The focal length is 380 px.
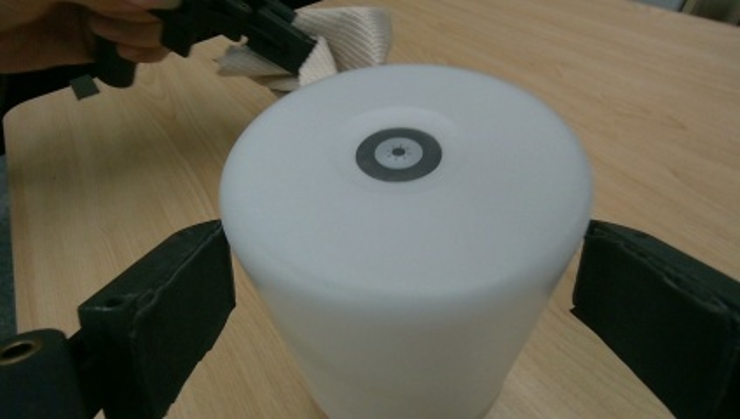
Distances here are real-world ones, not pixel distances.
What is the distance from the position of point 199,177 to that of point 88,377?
233mm

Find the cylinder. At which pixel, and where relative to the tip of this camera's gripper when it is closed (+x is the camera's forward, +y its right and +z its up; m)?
(402, 217), offset (-0.048, -0.003, 0.007)

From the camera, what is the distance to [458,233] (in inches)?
2.45

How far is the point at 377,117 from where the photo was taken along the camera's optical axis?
81 mm

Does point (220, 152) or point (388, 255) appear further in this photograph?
point (220, 152)

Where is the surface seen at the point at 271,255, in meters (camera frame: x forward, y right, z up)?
(0.062, -0.016, -0.007)

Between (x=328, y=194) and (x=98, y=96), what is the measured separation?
407 mm

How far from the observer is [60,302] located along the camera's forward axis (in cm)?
21.0

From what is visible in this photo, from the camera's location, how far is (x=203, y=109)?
1.094 feet

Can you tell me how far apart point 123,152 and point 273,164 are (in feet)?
0.948

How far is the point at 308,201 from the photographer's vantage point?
6.8 cm

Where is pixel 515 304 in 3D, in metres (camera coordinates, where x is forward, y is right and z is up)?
(0.059, 0.023, -0.015)

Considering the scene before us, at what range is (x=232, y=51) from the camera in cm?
22.8

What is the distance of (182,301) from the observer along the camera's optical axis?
0.226 ft

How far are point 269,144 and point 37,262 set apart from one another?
24.3cm

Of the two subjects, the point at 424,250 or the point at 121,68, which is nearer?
the point at 424,250

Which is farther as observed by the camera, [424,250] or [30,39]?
[30,39]

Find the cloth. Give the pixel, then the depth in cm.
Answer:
[349, 35], 22.1 cm

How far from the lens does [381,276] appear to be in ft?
0.190
